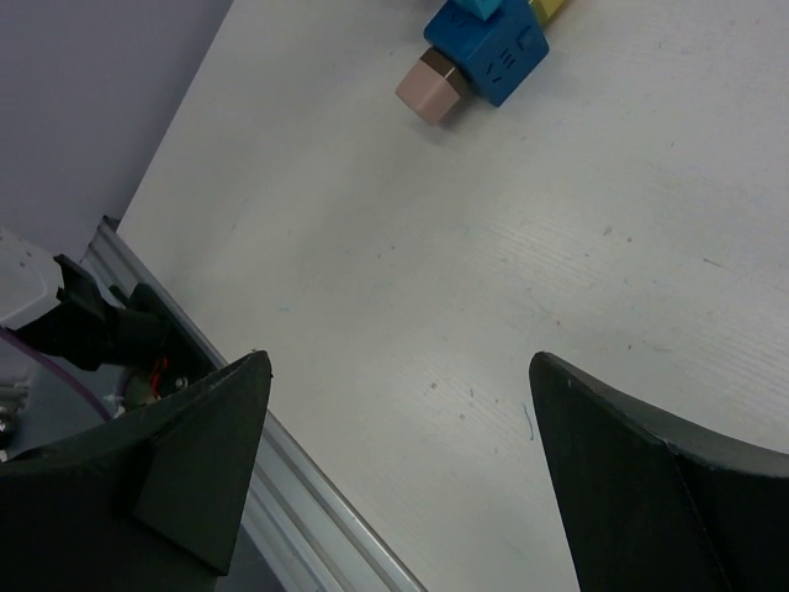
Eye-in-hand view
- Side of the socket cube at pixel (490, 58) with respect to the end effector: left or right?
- Right
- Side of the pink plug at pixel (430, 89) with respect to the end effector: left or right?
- Right
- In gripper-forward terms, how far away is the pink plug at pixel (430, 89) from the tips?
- 27.4cm
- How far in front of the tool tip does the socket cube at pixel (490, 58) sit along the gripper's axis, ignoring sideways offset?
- 27.8cm
